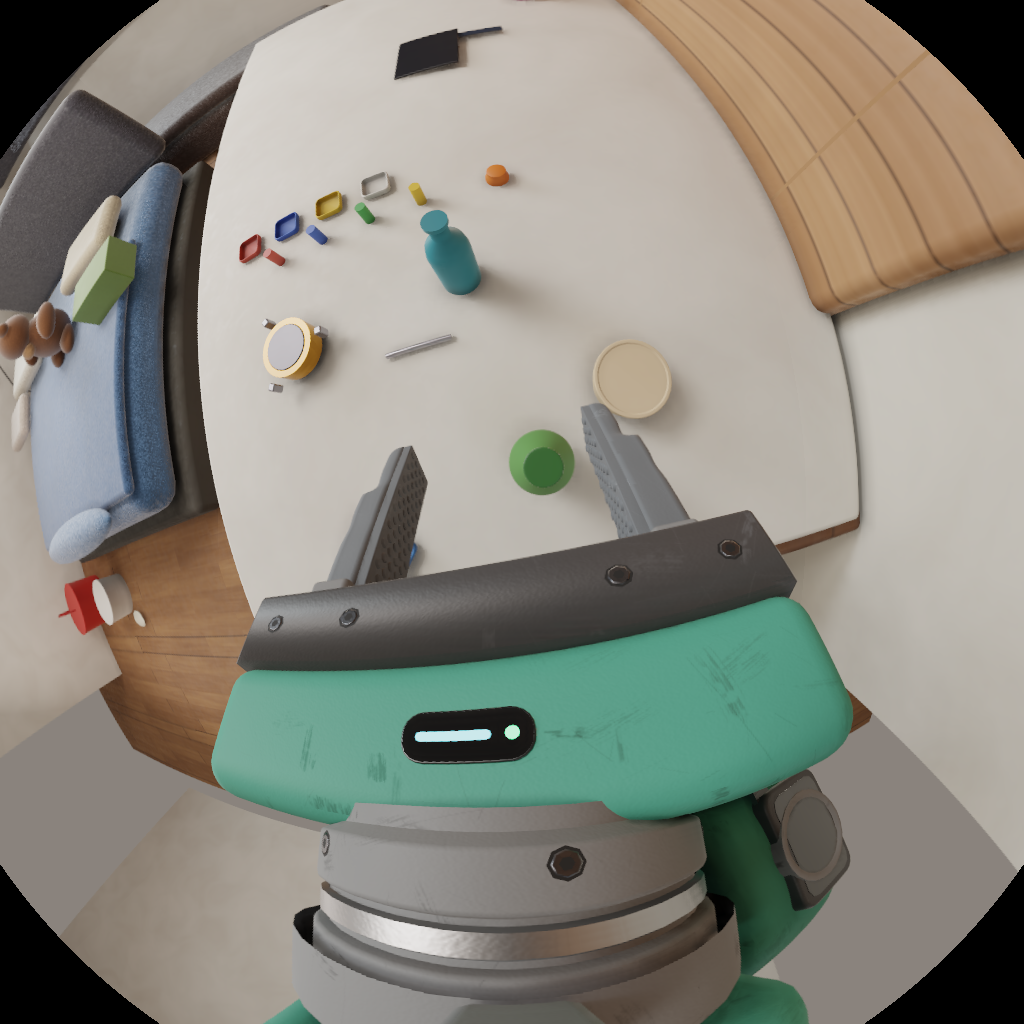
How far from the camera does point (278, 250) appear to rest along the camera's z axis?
0.518m

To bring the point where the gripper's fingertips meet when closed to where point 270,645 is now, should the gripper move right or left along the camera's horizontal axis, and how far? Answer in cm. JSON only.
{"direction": "left", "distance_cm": 4.5}

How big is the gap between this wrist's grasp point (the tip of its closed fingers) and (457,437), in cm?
43.0

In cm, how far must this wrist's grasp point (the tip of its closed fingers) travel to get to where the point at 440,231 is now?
37.2

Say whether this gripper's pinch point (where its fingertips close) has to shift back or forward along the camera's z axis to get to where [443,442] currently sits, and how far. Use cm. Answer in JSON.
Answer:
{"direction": "forward", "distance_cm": 41.7}

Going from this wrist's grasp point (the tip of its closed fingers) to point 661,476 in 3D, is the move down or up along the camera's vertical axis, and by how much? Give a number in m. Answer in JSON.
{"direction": "down", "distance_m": 0.017}

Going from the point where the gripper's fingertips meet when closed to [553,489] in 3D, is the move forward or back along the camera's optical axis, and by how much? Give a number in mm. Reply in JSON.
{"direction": "forward", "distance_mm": 235}

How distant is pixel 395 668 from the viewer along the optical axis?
5.8 centimetres

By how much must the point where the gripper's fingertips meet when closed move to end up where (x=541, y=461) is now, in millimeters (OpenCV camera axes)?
(29, -14, 155)

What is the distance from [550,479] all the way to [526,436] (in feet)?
0.309

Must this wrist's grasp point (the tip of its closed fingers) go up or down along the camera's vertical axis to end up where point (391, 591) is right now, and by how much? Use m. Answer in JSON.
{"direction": "down", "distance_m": 0.042}

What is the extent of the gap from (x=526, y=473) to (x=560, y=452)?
0.068 m

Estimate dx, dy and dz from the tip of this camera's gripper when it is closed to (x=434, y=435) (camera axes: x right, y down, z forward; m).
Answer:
(-0.115, -0.092, 0.416)

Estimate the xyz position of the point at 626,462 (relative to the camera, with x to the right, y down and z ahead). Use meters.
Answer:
(0.033, -0.014, 0.104)

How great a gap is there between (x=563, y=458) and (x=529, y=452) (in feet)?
0.167

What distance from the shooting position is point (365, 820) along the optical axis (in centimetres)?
3.4

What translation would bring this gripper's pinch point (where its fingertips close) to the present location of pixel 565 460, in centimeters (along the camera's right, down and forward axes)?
(5.8, -2.4, 21.5)

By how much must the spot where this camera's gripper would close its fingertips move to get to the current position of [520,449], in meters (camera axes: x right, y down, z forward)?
(0.014, -0.036, 0.223)

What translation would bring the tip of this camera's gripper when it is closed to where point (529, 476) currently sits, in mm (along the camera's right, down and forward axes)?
(19, -2, 158)

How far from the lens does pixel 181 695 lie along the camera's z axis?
1777mm
